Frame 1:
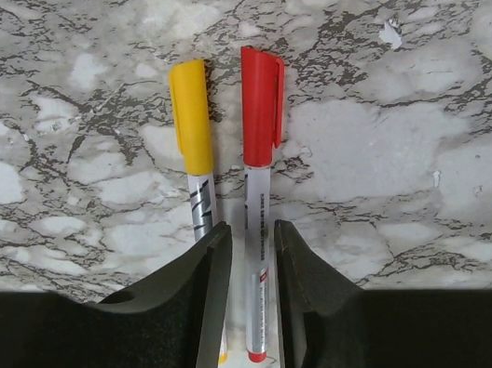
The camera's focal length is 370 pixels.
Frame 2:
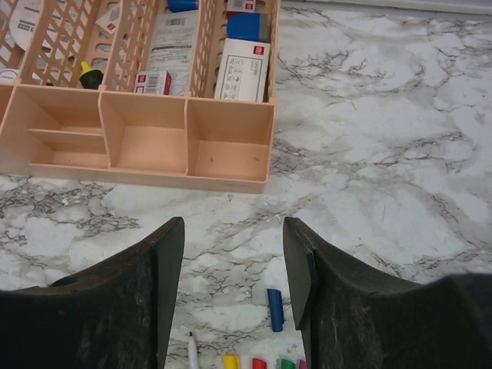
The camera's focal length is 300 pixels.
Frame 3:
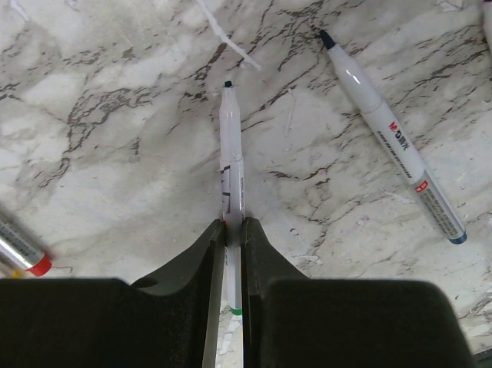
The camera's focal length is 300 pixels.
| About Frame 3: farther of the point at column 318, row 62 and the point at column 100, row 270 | point at column 100, row 270 |
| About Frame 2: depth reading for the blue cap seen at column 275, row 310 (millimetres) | 302 |
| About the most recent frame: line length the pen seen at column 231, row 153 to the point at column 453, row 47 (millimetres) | 95 |
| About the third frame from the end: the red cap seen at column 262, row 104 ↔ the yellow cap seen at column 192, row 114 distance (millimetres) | 25 |
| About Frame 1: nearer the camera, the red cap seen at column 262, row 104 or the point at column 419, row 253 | red cap seen at column 262, row 104 |
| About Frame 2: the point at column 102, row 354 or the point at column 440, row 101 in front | point at column 102, row 354 |
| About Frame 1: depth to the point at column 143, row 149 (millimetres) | 151 |
